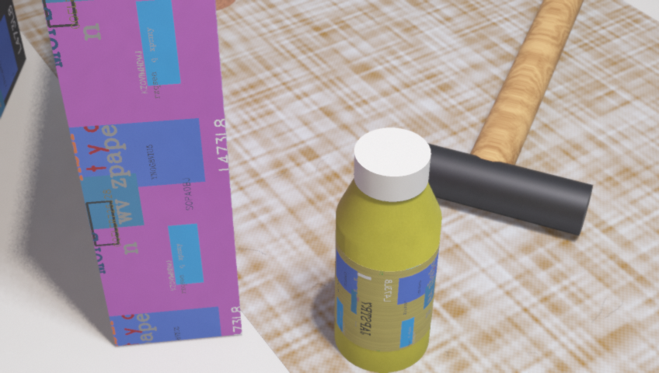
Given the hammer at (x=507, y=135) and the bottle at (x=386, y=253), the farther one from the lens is the hammer.
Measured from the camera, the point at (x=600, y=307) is 482 mm away.
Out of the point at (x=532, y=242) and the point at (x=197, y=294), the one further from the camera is the point at (x=532, y=242).
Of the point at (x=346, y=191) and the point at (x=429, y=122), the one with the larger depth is the point at (x=429, y=122).
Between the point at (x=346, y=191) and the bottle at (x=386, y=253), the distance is 31 mm.
